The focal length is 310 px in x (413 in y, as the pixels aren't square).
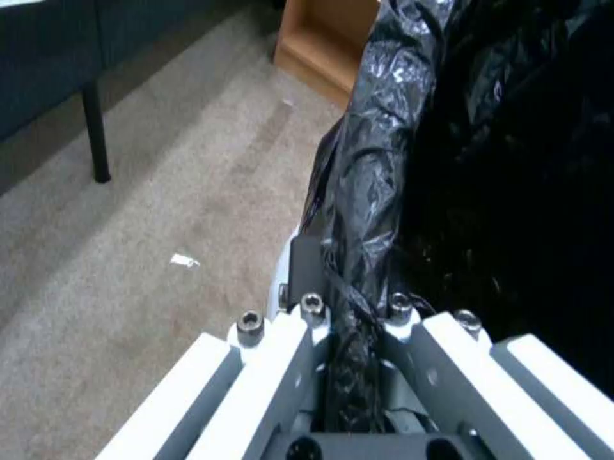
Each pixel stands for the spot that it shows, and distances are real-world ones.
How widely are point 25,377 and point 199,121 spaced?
52.6cm

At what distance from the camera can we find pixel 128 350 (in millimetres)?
485

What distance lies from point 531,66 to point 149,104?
798 mm

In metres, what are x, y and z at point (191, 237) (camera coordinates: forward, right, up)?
(0.621, -0.225, -0.013)

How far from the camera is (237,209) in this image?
27.28 inches

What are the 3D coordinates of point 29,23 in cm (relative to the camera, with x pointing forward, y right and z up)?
(35.1, -30.7, 17.2)

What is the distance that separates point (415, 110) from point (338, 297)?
2.34 inches

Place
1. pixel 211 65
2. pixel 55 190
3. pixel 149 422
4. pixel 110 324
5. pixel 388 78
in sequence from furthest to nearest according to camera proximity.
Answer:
pixel 211 65 → pixel 55 190 → pixel 110 324 → pixel 388 78 → pixel 149 422

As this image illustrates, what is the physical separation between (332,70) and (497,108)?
2.953 ft

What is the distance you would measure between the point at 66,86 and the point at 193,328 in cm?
32.4

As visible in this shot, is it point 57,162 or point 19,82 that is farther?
point 57,162

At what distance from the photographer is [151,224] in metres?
0.606

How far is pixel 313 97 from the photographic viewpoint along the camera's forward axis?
3.370 feet

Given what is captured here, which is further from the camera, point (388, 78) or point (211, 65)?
point (211, 65)

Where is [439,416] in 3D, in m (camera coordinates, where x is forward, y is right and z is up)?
(0.077, 0.033, -0.034)

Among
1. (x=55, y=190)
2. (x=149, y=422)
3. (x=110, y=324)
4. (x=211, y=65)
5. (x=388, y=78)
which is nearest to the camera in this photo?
(x=149, y=422)

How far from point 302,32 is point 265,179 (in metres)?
0.534

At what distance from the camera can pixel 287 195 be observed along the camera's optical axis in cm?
76.5

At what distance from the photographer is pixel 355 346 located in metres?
0.088

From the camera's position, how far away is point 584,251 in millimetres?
191

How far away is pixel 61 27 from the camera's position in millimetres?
391

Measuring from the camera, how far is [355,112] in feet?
0.376
